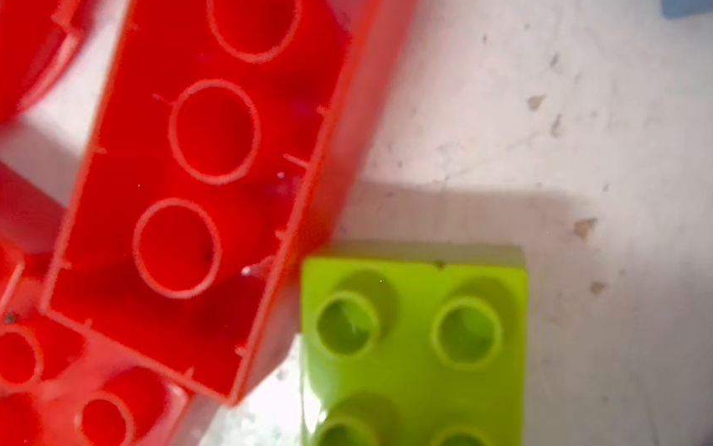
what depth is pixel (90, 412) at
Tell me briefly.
Pixel (90, 412) appears at a camera distance of 8.9 centimeters.
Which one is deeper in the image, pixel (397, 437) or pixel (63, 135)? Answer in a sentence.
Ranking pixel (63, 135) and pixel (397, 437) by depth, the farther comes out as pixel (63, 135).
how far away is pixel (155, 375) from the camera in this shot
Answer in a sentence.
The distance from the camera to pixel (155, 375) comes out to 9.1 centimeters.
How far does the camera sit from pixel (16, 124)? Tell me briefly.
The range from the camera to pixel (16, 124) is 11.3 centimeters.
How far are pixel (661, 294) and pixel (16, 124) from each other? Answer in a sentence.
Measured in 3D, the distance from pixel (661, 294) to pixel (16, 124) is 11.7 centimeters.
